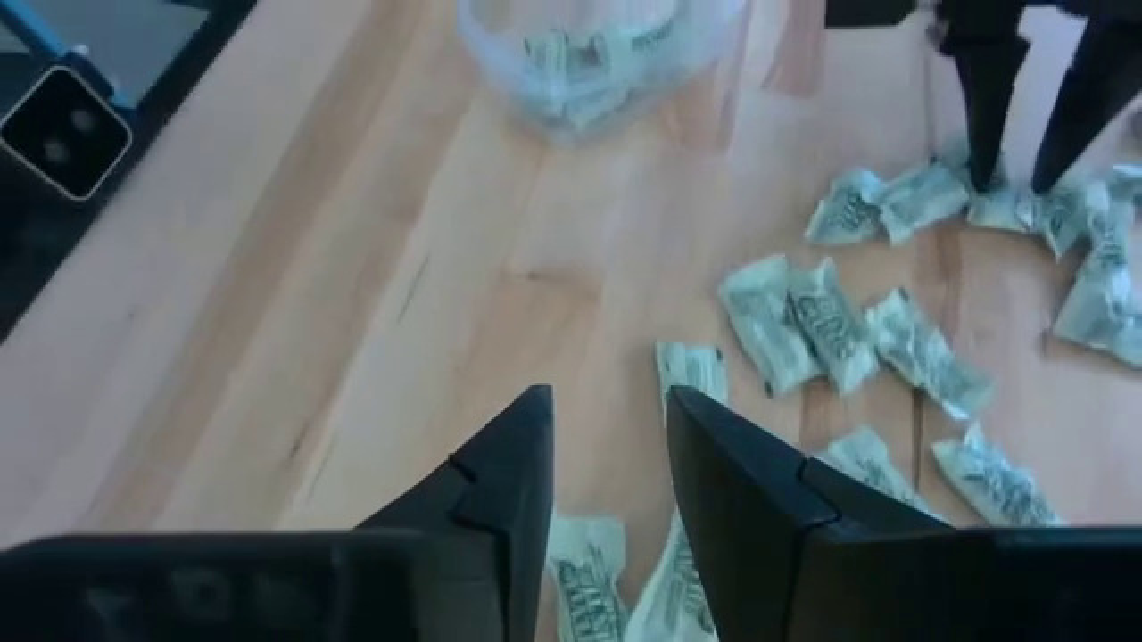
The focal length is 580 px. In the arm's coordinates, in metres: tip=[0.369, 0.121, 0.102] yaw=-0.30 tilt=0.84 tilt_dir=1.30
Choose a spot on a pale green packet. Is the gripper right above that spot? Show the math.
Pale green packet: at (584, 537)
Going straight down, the gripper lands at: (605, 516)
Error right in the picture ≈ -0.008 m
Error up in the picture ≈ -0.008 m
Picture right, in the arm's axes = (cos(yaw), sin(yaw)) = (cos(-0.30), sin(-0.30)) = (0.955, -0.296)
Picture up, in the arm's axes = (-sin(yaw), cos(yaw)) = (0.296, 0.955)
Move = error right · picture right + error up · picture up = -0.008 · (0.955, -0.296) + (-0.008) · (0.296, 0.955) = (-0.010, -0.005) m
Target = tip + move = (0.369, 0.121) + (-0.010, -0.005) = (0.359, 0.116) m
Distance to move = √((-0.010)² + (-0.005)²) = 0.011 m
Lined up (within 0.02 m)? 0.011 < 0.02, so yes
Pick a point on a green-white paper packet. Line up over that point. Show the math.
Green-white paper packet: at (996, 487)
Going straight down, the gripper lands at: (605, 516)
Error right in the picture ≈ 0.143 m
Error up in the picture ≈ 0.009 m
Picture right, in the arm's axes = (cos(yaw), sin(yaw)) = (cos(-0.30), sin(-0.30)) = (0.955, -0.296)
Picture up, in the arm's axes = (-sin(yaw), cos(yaw)) = (0.296, 0.955)
Move = error right · picture right + error up · picture up = 0.143 · (0.955, -0.296) + 0.009 · (0.296, 0.955) = (0.139, -0.034) m
Target = tip + move = (0.369, 0.121) + (0.139, -0.034) = (0.508, 0.087) m
Distance to move = √(0.139² + (-0.034)²) = 0.143 m
Lined up before moving (within 0.02 m)? 0.143 ≥ 0.02, so no
